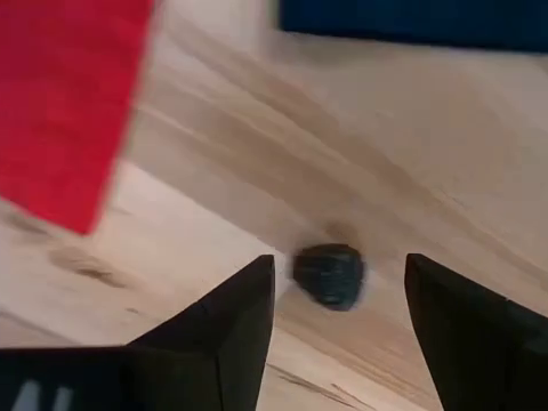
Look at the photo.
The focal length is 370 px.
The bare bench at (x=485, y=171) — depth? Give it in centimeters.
The camera is 12.5 centimeters from the bare bench at (x=485, y=171).
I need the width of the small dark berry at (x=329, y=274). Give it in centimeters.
Around 2.6 centimeters across.
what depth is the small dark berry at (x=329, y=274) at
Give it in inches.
About 5.1 inches from the camera.
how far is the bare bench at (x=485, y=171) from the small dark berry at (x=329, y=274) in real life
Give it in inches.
Roughly 2.5 inches.
